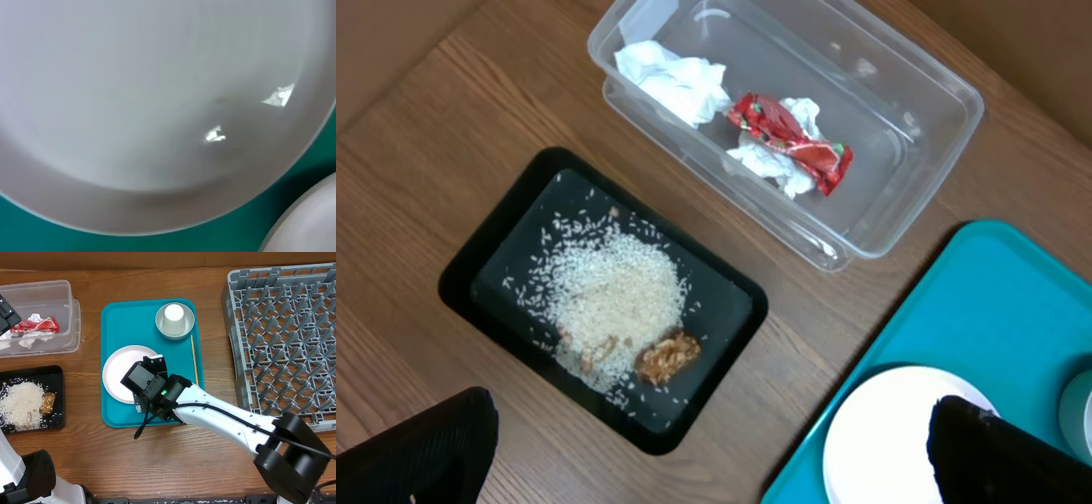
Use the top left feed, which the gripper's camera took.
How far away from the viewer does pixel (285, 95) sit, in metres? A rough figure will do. 0.15m.
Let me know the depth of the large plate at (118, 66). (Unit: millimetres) 178mm.
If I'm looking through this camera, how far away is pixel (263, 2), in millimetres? 159mm.
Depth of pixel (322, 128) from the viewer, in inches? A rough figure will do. 6in.
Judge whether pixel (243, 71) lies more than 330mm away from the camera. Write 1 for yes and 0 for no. 0
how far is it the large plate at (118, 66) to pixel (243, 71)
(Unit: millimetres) 59mm.
